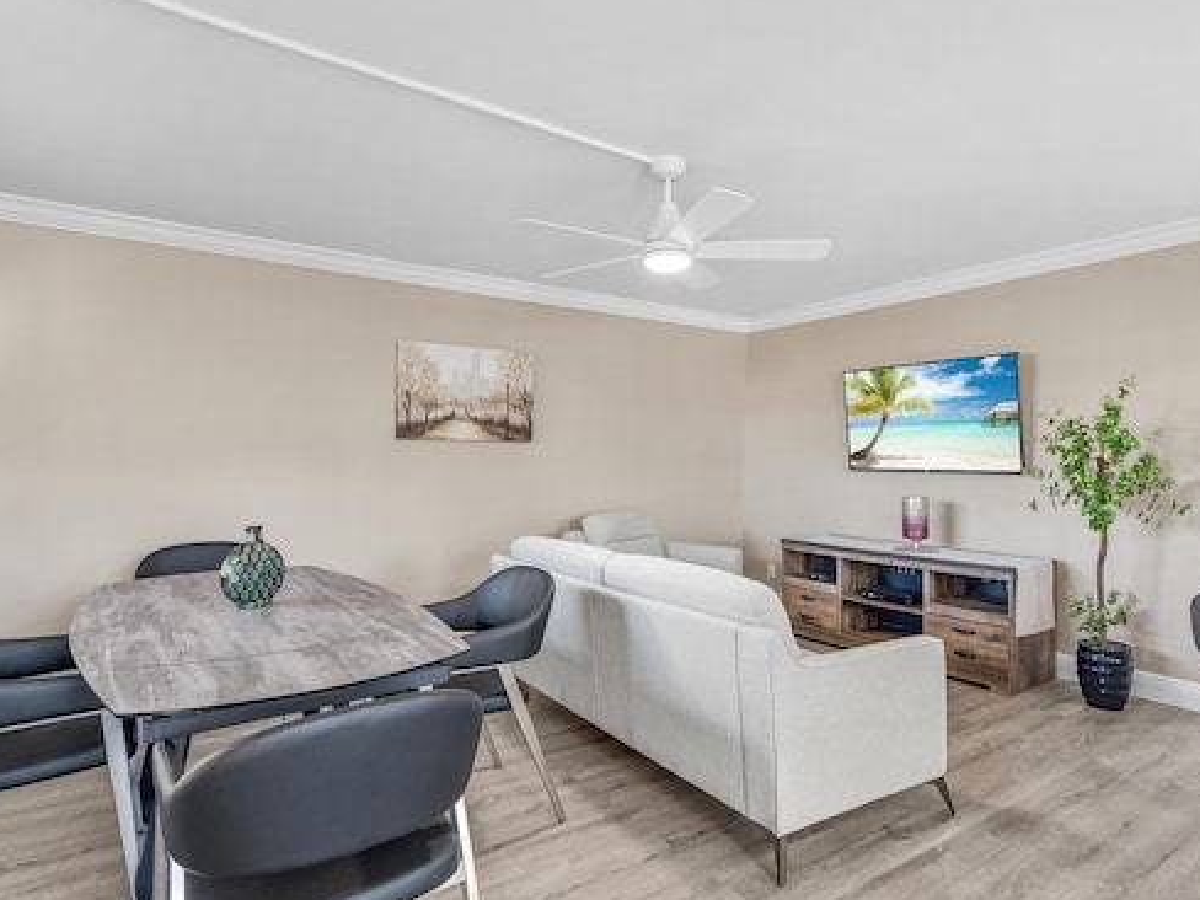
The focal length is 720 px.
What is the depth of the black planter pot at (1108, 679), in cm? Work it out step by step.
Edges: (1104, 640), (1104, 710)
Real span: about 35.2 cm
Apparent span = 710 - 640 = 70 px
Depth = focal length * real span / apparent span = 720 * 35.2 / 70 = 362.1 cm
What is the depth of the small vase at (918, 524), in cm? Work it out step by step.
Edges: (916, 495), (916, 547)
Real span: about 33.1 cm
Apparent span = 547 - 495 = 52 px
Depth = focal length * real span / apparent span = 720 * 33.1 / 52 = 458.3 cm
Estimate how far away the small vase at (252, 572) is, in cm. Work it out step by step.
Edges: (253, 524), (253, 608)
Real span: about 28.3 cm
Apparent span = 608 - 524 = 84 px
Depth = focal length * real span / apparent span = 720 * 28.3 / 84 = 242.6 cm
